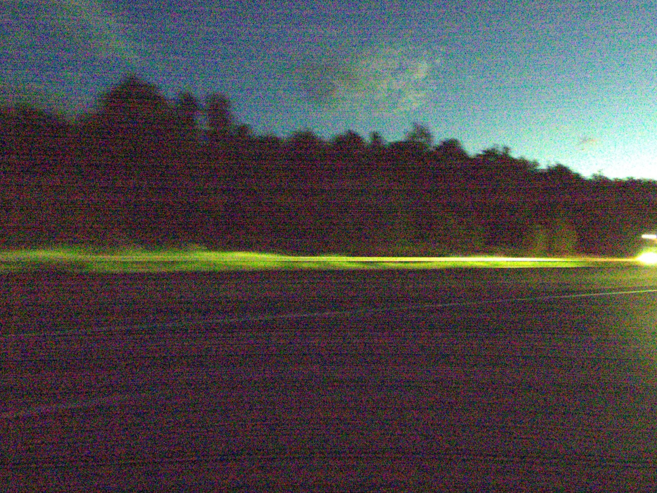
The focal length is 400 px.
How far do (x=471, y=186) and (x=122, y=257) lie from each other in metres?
51.9

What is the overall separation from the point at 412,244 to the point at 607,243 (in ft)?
152

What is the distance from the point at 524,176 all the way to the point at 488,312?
247 feet

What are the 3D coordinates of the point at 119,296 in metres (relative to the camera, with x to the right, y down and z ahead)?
(-4.22, 0.96, 8.44)

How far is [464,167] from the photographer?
2486 inches

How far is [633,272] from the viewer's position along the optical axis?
56.5 ft

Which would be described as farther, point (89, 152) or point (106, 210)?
point (89, 152)

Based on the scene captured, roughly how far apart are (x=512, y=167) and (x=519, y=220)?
30.9 feet

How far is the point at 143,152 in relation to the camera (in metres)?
45.4

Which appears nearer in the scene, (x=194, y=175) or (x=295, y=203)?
(x=194, y=175)

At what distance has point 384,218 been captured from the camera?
121ft

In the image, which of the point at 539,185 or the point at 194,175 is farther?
the point at 539,185

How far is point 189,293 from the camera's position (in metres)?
9.08

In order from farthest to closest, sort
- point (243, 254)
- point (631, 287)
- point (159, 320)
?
1. point (243, 254)
2. point (631, 287)
3. point (159, 320)

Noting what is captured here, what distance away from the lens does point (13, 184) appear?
3787 cm

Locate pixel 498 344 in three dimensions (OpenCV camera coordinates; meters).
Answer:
(2.68, 1.48, 6.21)

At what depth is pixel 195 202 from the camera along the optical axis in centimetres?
4350

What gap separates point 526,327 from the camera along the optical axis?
749cm

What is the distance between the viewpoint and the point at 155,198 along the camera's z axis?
45.8 m

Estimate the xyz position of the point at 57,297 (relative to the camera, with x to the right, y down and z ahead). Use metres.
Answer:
(-5.17, 0.95, 8.06)

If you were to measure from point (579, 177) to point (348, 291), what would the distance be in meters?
82.8

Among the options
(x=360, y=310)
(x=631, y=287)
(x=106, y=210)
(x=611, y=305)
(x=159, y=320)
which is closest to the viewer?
(x=159, y=320)

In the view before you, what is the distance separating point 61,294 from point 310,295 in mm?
5138
